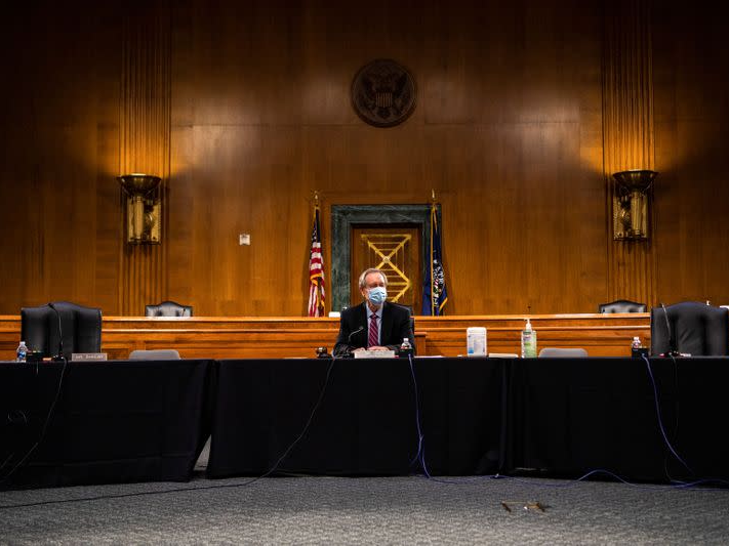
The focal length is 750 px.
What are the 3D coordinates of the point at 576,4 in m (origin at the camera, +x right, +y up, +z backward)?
(2.85, 3.60, -10.00)

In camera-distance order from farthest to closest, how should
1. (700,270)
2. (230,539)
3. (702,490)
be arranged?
(700,270)
(702,490)
(230,539)

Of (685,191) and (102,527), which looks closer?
(102,527)

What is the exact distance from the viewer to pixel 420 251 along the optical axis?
9.92 meters

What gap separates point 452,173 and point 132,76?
4.45m

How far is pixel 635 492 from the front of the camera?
3708mm

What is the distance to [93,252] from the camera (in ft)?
32.3

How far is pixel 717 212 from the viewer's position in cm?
972

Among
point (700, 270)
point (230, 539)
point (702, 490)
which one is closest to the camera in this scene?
point (230, 539)

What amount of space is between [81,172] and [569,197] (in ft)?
21.2

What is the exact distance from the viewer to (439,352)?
22.9 ft

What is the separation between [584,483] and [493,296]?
5.92 metres

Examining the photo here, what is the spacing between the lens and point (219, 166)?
10.0 meters

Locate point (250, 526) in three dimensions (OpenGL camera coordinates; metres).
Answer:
(-0.47, -1.04, -3.09)

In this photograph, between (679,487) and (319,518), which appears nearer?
(319,518)

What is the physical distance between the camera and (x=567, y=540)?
280 centimetres

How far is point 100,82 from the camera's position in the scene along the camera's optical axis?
33.0 ft

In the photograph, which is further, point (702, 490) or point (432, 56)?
point (432, 56)

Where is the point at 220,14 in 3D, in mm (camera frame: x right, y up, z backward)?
(-1926, 3469, -10084)

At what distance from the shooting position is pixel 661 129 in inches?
388

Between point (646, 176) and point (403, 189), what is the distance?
309 centimetres

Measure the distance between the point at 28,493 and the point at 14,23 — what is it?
8141 mm

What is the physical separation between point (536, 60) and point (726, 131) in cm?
266
